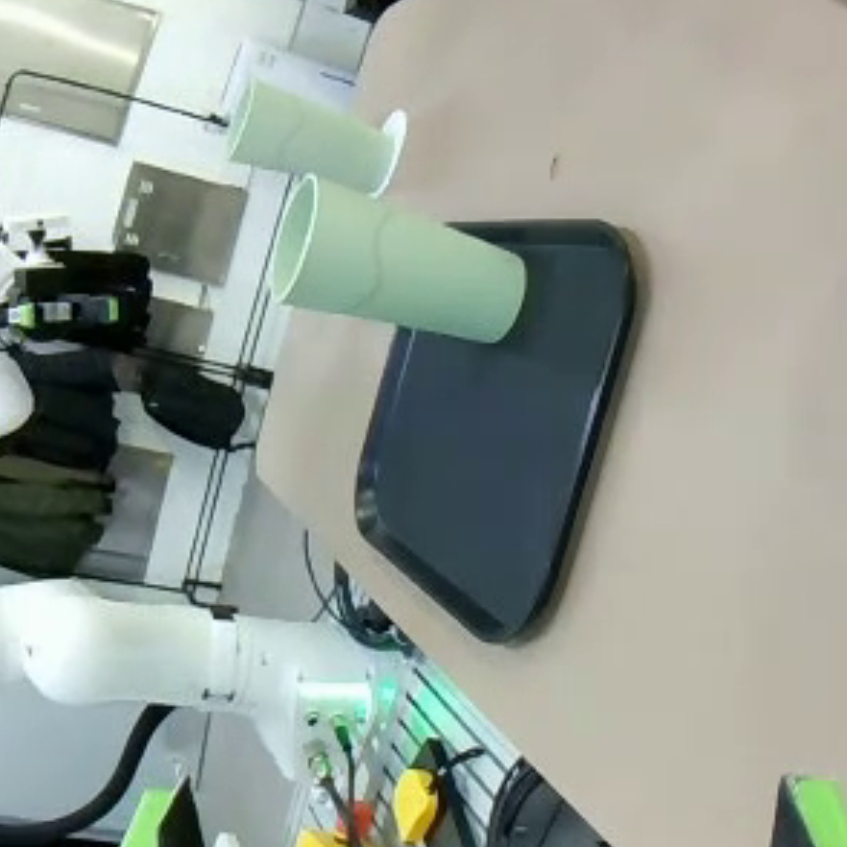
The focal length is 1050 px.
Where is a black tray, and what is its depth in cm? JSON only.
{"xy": [479, 450], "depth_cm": 71.9}
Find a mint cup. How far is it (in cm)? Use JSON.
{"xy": [364, 257], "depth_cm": 63.5}
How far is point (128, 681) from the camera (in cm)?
102.1
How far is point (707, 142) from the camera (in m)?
0.54
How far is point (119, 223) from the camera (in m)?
4.16
